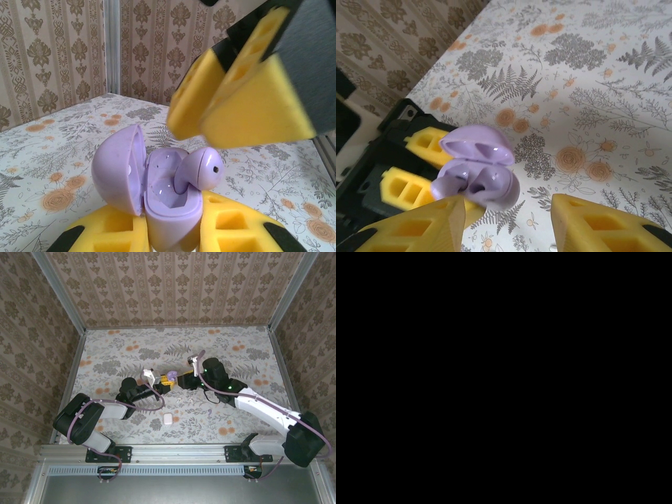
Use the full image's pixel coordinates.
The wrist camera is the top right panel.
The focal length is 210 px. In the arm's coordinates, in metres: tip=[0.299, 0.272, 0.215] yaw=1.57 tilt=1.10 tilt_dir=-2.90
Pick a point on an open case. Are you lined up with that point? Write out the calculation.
Open case: at (478, 168)
Going straight down, the gripper lands at: (578, 241)
Error right in the image ≈ -0.017 m
Error up in the image ≈ 0.021 m
Image right, in the arm's axes = (cos(yaw), sin(yaw)) = (cos(1.57), sin(1.57)) = (0.001, 1.000)
Image up, in the arm's axes = (-sin(yaw), cos(yaw)) = (-1.000, 0.001)
Move = error right * image right + error up * image up = -0.017 * (0.001, 1.000) + 0.021 * (-1.000, 0.001) = (-0.021, -0.017) m
Goal = tip + move = (0.299, 0.272) + (-0.021, -0.017) = (0.278, 0.255) m
Length of the move = sqrt((-0.021)^2 + (-0.017)^2) = 0.027 m
Lined up (within 0.02 m)? 0.027 >= 0.02, so no
